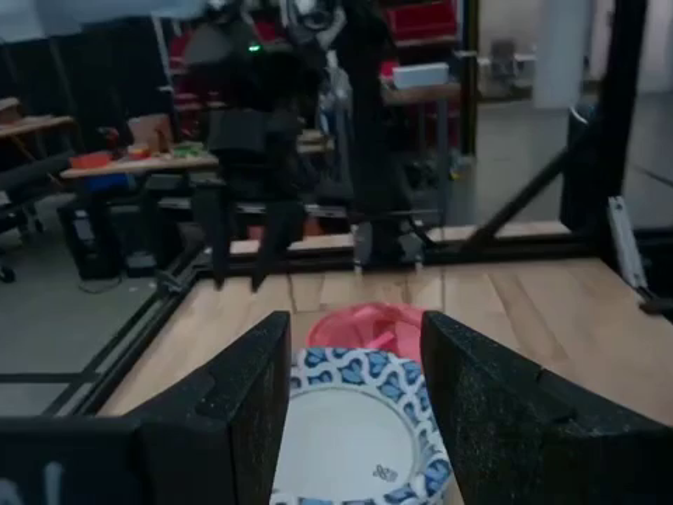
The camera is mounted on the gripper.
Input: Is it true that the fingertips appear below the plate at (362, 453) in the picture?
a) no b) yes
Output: a
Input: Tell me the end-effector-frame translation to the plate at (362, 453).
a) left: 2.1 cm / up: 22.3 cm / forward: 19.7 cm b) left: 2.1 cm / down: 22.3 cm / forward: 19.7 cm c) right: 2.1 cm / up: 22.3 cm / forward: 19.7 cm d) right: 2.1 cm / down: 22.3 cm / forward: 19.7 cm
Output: d
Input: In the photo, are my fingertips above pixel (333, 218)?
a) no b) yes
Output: a
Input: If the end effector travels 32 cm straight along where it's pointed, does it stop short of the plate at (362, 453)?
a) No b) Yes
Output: a
